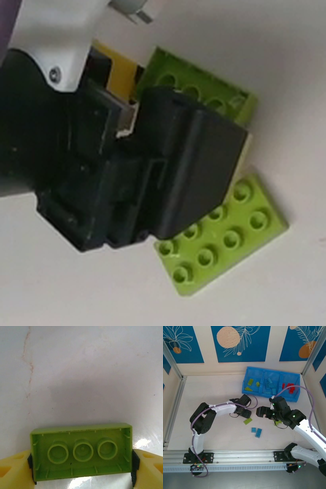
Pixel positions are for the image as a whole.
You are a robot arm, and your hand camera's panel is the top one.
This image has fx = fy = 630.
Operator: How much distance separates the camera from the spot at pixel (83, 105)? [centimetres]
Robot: roughly 23.0 cm
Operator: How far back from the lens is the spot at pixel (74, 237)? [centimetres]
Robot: roughly 24.0 cm
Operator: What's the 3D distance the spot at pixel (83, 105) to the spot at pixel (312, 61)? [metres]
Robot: roughly 0.126 m
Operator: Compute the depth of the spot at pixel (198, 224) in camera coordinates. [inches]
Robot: roughly 12.0 in
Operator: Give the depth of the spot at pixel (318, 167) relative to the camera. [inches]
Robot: roughly 11.4 in
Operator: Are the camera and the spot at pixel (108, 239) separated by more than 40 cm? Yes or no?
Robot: no
